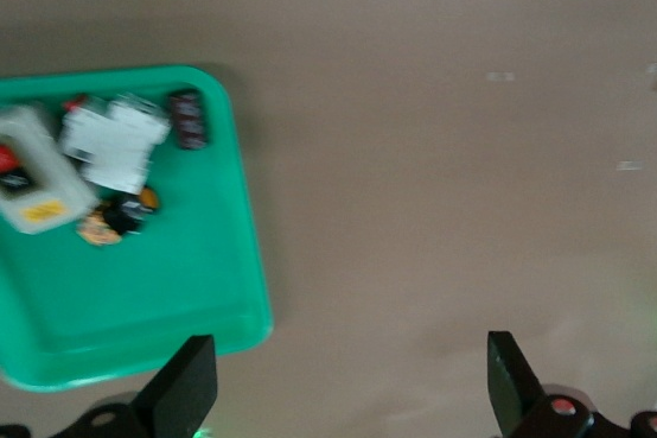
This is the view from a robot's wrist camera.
(1) Ignoring left-right and up-down, how far ahead of the fingers along the approach axis is the green tray @ <144, 306>?
Solution: Looks like 0.330 metres.
(2) How far should you strafe to line up with the green tray @ <144, 306>?
Solution: Something like 0.255 metres to the left.
